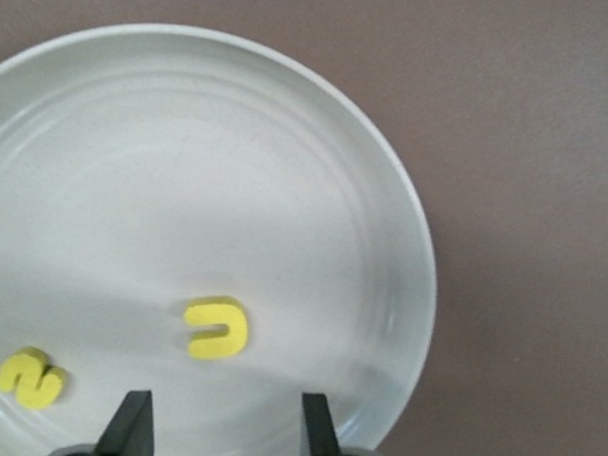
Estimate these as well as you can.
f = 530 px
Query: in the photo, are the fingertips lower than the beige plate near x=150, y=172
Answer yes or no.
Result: Yes.
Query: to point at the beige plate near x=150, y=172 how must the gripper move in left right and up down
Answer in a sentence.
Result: I'd say 1.2 inches to the left and 3.0 inches up.
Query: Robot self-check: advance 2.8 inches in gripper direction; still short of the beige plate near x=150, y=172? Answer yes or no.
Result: no
